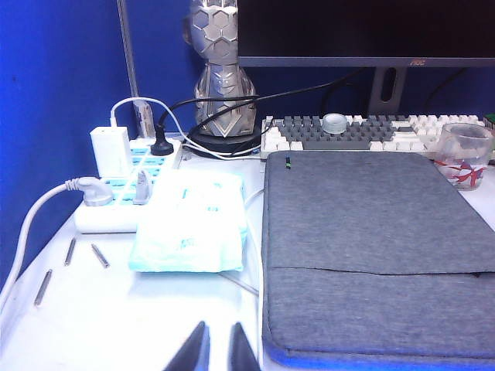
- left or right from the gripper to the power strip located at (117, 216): left
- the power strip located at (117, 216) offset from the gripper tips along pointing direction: 29.7 cm
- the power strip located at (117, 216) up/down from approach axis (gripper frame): down by 16.5 cm
